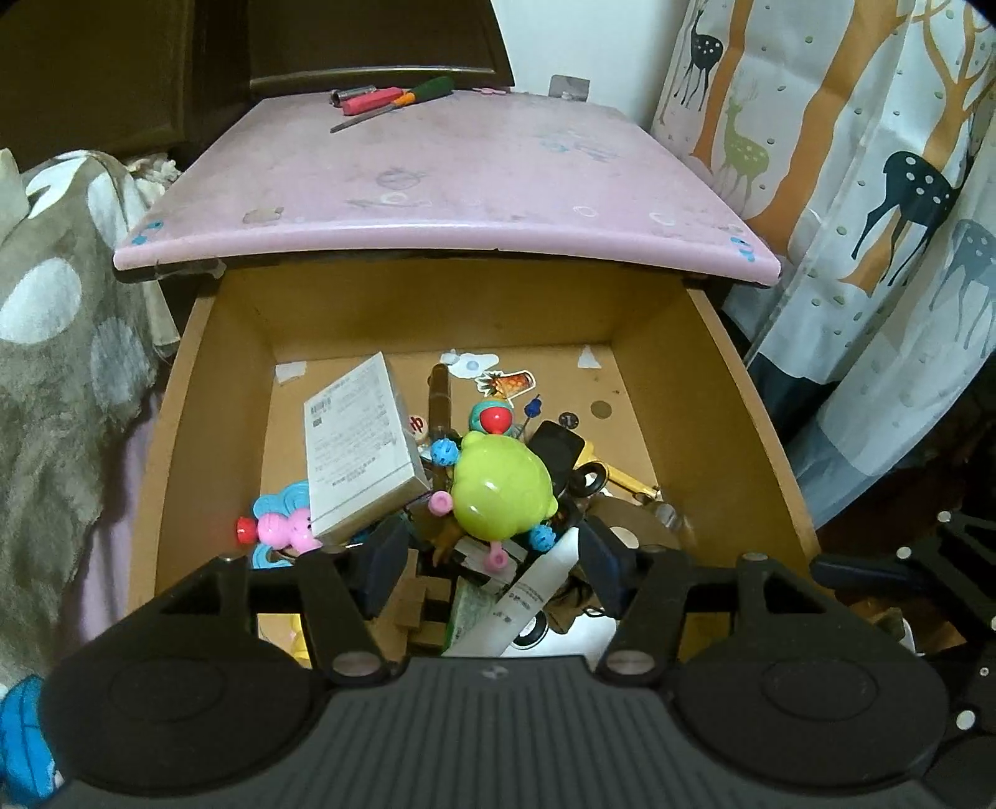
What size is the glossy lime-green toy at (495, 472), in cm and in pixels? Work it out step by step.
True span ≈ 6.2 cm
Edges: (485, 434), (512, 535)
Span in pixels = √((512 − 485)² + (535 − 434)²) = 105 px
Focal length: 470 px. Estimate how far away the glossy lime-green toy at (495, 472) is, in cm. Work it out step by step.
Depth = focal length × true span / span in pixels = 470 × 6.2 / 105 = 27.8 cm
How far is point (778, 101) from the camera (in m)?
0.262
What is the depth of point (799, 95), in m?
0.242
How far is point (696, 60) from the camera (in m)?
0.340
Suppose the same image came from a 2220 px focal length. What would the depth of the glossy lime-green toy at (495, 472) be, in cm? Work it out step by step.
Depth = focal length × true span / span in pixels = 2220 × 6.2 / 105 = 131.1 cm
